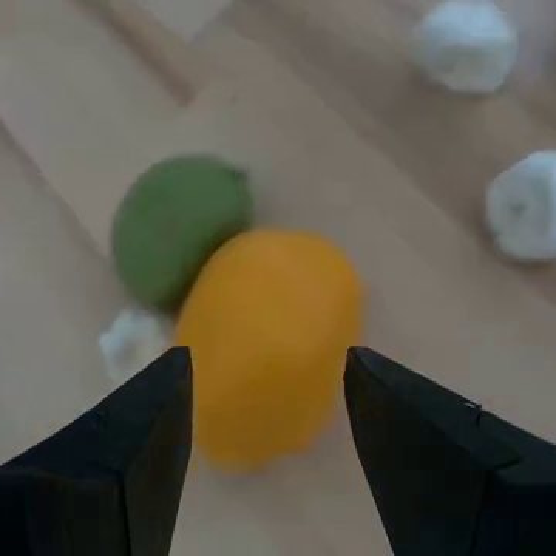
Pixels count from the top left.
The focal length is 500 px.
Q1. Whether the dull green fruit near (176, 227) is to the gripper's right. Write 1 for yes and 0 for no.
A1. 0

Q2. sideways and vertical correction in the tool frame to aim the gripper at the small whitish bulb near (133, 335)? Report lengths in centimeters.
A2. left by 4.5 cm, down by 2.8 cm

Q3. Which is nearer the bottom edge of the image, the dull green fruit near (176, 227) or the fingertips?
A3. the fingertips

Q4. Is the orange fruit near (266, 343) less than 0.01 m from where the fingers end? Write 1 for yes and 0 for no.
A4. 0

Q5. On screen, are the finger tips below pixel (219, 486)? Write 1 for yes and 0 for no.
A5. 0

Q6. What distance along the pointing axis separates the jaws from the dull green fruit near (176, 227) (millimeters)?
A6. 73 mm

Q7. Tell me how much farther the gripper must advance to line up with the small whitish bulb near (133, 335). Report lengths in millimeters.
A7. 70 mm

